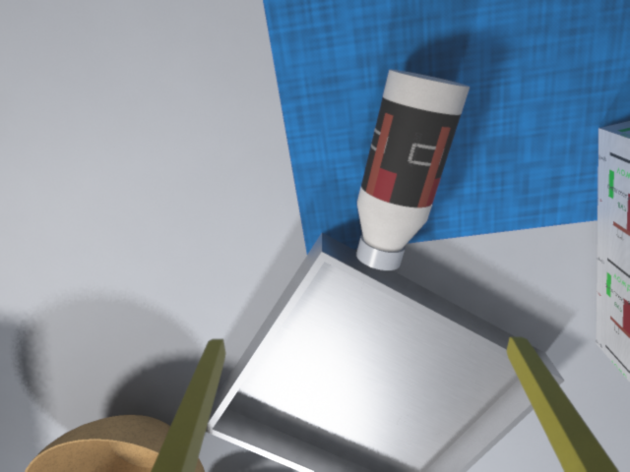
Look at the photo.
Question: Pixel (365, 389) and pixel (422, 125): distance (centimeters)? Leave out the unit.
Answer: 23.1

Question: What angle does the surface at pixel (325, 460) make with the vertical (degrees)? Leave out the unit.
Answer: 0

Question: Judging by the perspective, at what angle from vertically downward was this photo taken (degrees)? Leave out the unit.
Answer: 25

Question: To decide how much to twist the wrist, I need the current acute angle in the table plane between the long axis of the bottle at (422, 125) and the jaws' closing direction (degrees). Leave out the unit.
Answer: 78

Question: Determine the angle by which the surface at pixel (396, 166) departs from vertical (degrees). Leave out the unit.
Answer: 66

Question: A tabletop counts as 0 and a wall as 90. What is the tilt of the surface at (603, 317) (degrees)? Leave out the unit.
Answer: 90

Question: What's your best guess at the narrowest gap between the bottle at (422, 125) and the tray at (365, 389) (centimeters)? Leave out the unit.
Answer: 0.6

